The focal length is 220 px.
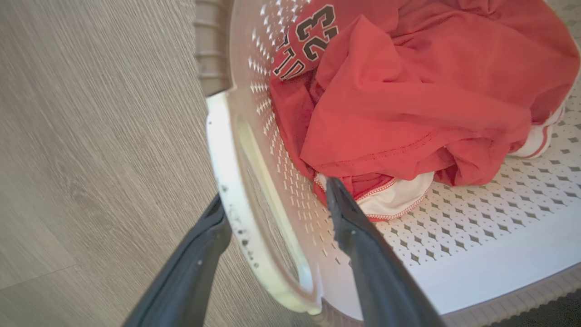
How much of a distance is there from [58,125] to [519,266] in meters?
0.42

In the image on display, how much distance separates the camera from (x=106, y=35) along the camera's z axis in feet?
0.68

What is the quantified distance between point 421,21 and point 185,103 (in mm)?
222

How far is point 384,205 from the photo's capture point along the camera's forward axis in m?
0.18

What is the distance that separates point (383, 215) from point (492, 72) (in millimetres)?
138

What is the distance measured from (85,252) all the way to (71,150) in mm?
139

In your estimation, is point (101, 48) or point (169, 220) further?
point (169, 220)

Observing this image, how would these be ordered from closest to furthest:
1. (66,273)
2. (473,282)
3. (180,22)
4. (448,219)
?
1. (473,282)
2. (448,219)
3. (180,22)
4. (66,273)

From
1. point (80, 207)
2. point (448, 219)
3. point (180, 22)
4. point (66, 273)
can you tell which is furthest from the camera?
point (66, 273)

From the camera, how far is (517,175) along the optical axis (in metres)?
0.19

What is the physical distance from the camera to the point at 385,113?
136 millimetres

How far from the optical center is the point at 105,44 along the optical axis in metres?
0.21

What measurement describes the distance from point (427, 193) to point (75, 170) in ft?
1.22

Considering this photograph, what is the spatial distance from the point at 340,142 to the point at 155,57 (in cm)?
20.0

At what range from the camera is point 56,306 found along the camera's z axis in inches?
11.92

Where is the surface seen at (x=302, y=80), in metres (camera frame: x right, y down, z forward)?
(0.011, -0.062, 0.183)

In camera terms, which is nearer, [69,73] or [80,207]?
[69,73]

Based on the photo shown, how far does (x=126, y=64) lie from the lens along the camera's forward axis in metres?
0.21

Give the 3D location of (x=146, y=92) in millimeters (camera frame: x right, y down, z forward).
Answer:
(-144, -63, 222)

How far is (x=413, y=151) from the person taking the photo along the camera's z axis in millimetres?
151

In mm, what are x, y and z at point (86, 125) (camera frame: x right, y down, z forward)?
(-214, -32, 227)

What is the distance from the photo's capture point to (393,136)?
148mm

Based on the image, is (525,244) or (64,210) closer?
(525,244)
